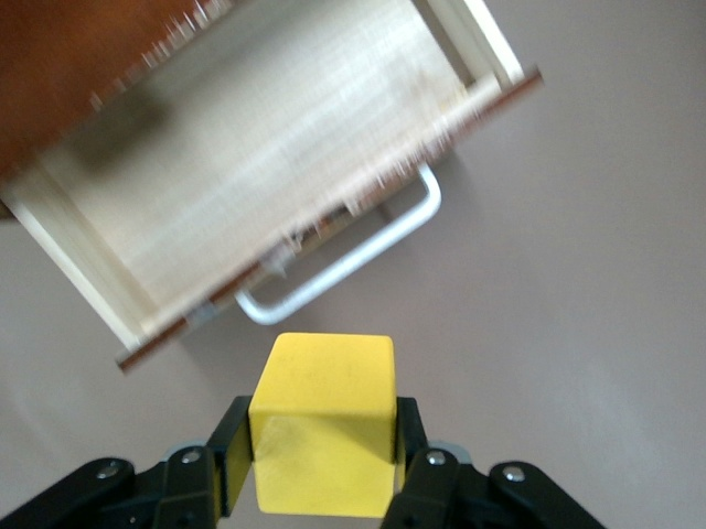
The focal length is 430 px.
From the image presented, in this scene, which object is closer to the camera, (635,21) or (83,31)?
(83,31)

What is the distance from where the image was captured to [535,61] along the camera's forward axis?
1.398 ft

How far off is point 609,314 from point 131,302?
47.1 cm

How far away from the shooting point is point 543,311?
0.465m

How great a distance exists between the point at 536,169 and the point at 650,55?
0.511ft

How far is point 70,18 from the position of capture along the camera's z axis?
0.225 metres

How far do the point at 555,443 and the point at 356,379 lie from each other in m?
0.434

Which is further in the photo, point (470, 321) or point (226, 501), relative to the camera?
point (470, 321)

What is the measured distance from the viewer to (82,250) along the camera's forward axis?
29.8 centimetres

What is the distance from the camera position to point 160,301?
1.104ft

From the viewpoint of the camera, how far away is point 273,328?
0.468 metres

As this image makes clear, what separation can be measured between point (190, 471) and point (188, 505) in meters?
0.020

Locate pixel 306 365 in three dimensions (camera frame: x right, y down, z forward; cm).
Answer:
(-1.9, 3.8, 16.2)

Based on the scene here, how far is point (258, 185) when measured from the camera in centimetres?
32.6

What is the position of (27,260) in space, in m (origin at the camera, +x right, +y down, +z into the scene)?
(-0.353, -0.006, 0.454)

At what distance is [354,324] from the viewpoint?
467 millimetres

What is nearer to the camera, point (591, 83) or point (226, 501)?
point (226, 501)

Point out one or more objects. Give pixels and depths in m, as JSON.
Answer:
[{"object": "yellow block", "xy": [321, 424], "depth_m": 0.142}, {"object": "drawer", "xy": [276, 164], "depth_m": 0.324}]
